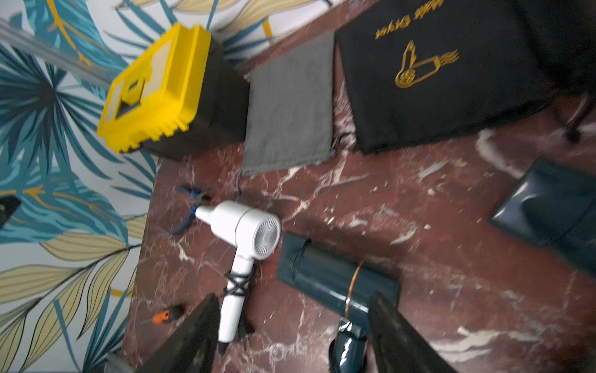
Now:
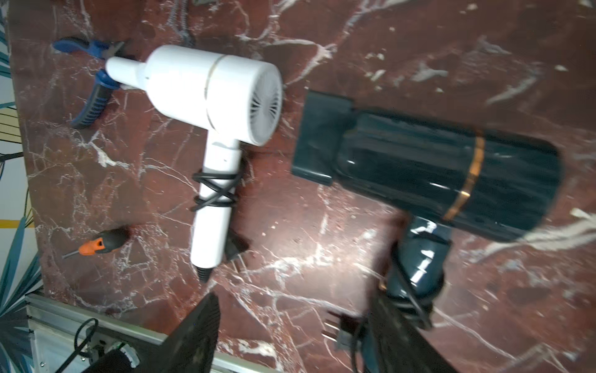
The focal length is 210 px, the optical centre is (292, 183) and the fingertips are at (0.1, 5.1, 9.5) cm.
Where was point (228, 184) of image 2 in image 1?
[242, 282]
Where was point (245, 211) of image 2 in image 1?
[255, 302]
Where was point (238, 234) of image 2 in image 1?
[249, 319]
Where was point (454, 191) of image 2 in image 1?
[343, 300]
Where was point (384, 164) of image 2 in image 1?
[313, 280]
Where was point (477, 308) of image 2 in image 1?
out of view
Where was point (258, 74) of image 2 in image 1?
[261, 221]
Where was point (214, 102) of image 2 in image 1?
[238, 234]
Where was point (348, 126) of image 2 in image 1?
[300, 255]
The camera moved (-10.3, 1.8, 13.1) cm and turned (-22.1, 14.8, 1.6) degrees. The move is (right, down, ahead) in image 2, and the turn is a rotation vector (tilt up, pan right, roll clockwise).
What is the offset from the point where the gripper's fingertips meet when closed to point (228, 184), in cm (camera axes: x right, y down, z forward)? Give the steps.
In image 1: (242, 282)
Lens distortion: small
Without the rotation = (242, 282) rotated by (22.1, -14.8, -1.6) degrees = (189, 201)
Disparity in x = 189 - 228 = -39 px
Pixels from centre = 189 - 292 = -103 px
Depth = (focal length · move right - pixels from centre · move ahead) / disparity = (210 · (-10.3) - (-103) · 13.1) / (-39) = (-2163 - (-1349.3)) / (-39) = -813.7 / (-39) = 20.9 cm
Right of the camera = (x - centre x) · depth / focal length = (228 - 292) · 20.9 / 210 = -6.4 cm
Down from the camera = (y - centre y) · depth / focal length = (184 - 183) · 20.9 / 210 = 0.1 cm
From the fingertips = (right, down, depth) - fingertips = (-6.4, 0.1, 20.9) - (0.1, 5.1, 9.5) = (-6.5, -5.0, 11.4) cm
Would closing now pinch that exact spot? no
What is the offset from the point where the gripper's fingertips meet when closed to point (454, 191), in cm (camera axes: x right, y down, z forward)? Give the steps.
In image 1: (343, 300)
Lens distortion: small
Without the rotation = (343, 300) rotated by (22.1, -14.8, -1.6) degrees = (286, 206)
Disparity in x = 286 - 454 = -168 px
Pixels from centre = 286 - 292 = -6 px
Depth = (focal length · move right - pixels from centre · move ahead) / disparity = (210 · (-10.3) - (-6) · 13.1) / (-168) = (-2163 - (-78.6)) / (-168) = -2084.4 / (-168) = 12.4 cm
Right of the camera = (x - centre x) · depth / focal length = (454 - 292) · 12.4 / 210 = 9.6 cm
Down from the camera = (y - centre y) · depth / focal length = (191 - 183) · 12.4 / 210 = 0.5 cm
From the fingertips = (right, down, depth) - fingertips = (9.6, 0.5, 12.4) - (0.1, 5.1, 9.5) = (9.5, -4.6, 2.9) cm
Would closing now pinch that exact spot? no
